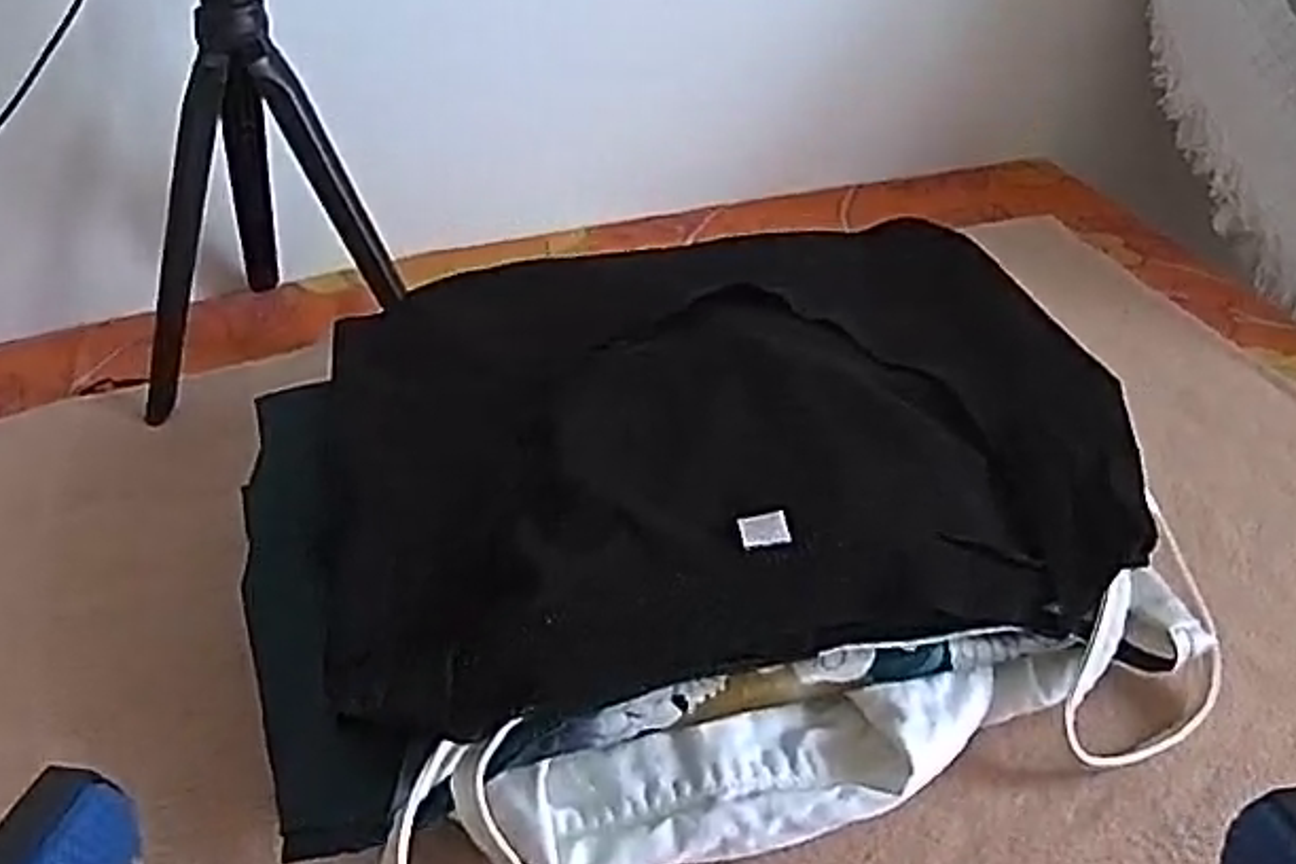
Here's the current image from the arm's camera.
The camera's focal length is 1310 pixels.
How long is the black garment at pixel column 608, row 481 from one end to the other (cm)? 23.7 cm
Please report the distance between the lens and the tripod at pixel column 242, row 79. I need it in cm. 52.7 cm
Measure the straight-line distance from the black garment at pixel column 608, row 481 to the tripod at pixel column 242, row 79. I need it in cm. 28.9 cm
